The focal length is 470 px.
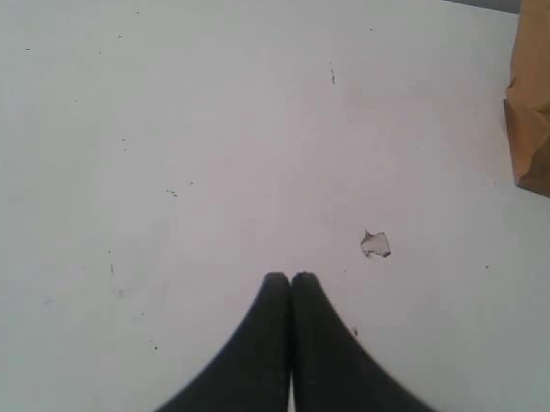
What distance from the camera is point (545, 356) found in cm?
28.1

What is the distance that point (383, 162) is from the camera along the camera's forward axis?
38.2 centimetres

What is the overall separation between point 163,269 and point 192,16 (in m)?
0.333

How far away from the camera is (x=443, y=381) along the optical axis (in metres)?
0.259

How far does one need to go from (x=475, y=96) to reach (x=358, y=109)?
0.469 ft

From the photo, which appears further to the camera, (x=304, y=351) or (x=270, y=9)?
(x=270, y=9)

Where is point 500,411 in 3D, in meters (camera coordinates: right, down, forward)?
(0.117, 0.107, 0.252)

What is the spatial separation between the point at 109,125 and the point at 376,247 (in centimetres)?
21.8

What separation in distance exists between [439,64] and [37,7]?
42.4 cm

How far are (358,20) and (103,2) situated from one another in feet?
0.958

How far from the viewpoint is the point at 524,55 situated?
15.41 inches

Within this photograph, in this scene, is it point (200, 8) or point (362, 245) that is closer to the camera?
point (362, 245)

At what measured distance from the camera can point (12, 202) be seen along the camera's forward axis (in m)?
0.297

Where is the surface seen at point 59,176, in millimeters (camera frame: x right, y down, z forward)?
(-143, -20, 318)

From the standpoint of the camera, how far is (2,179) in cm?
30.8

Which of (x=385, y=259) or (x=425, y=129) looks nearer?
(x=385, y=259)

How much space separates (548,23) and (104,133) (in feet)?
1.136

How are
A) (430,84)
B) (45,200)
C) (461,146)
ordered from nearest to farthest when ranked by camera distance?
(45,200) → (461,146) → (430,84)

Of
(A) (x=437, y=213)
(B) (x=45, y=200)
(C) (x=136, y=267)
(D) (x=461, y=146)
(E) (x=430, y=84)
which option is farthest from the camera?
(E) (x=430, y=84)

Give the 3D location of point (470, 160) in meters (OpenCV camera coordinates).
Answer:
(0.168, -0.039, 0.404)

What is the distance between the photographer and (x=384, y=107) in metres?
0.441

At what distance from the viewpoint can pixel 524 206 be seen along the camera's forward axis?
375 millimetres

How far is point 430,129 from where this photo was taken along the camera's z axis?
1.404ft
